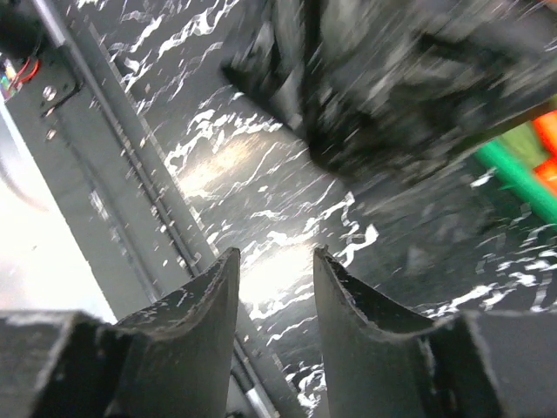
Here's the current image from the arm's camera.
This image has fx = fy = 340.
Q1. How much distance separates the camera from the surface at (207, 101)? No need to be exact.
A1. 42 centimetres.

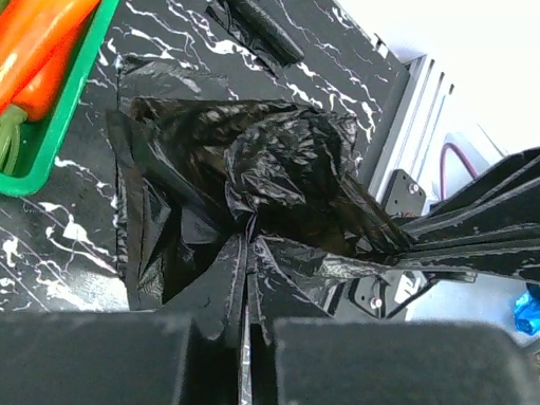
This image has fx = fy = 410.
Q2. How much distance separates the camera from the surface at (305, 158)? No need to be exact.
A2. 16 centimetres.

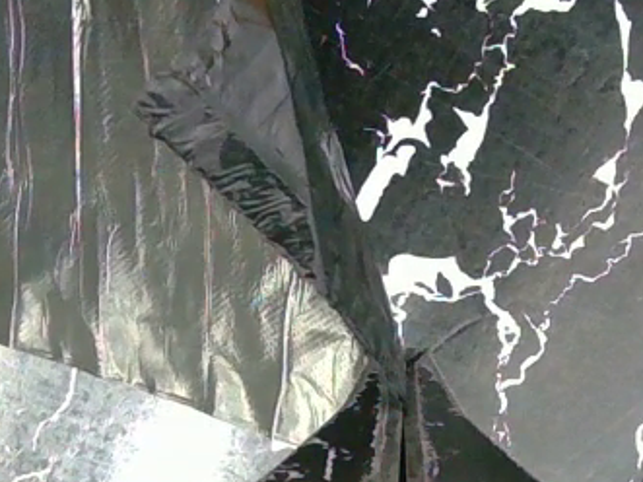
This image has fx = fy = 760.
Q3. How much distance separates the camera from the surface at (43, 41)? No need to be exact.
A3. 19 centimetres.

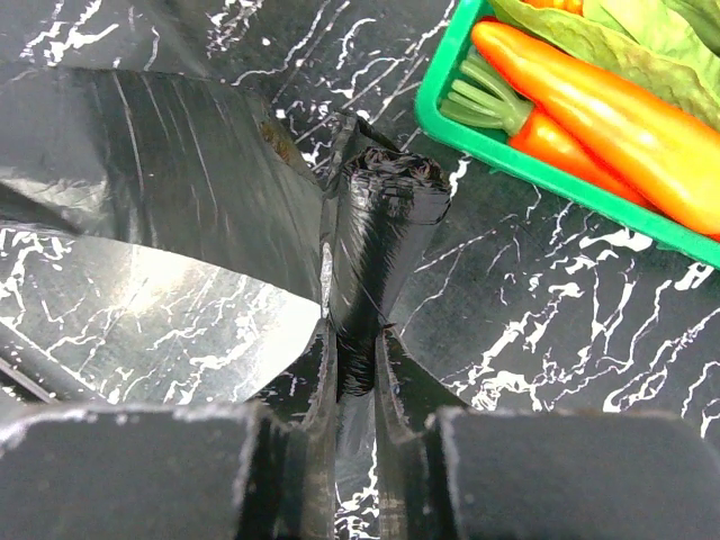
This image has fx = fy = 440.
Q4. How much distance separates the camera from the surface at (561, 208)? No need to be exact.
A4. 30 centimetres.

